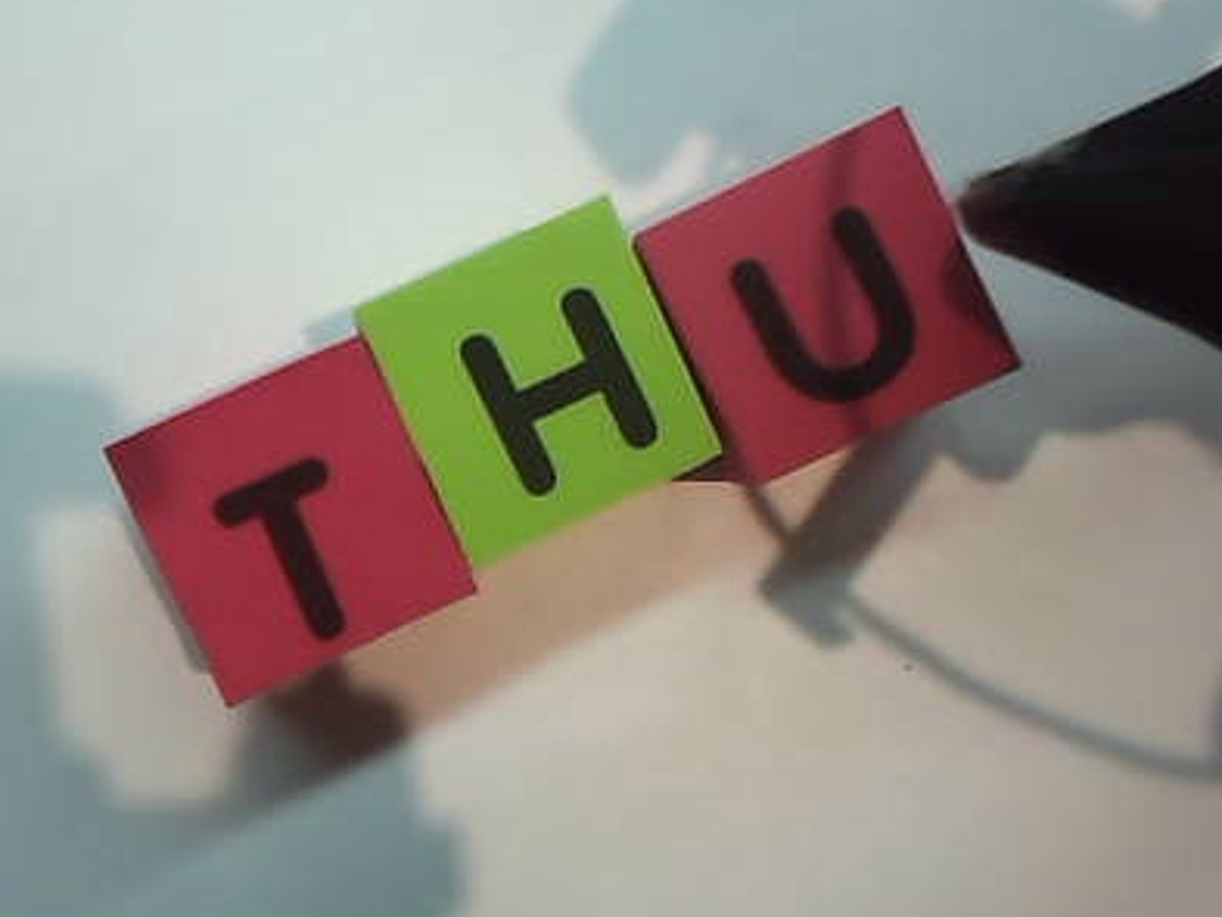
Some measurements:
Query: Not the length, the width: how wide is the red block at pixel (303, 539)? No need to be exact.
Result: about 0.05 m
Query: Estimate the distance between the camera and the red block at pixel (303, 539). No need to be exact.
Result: about 0.25 m
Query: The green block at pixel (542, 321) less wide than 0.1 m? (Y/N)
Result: Y
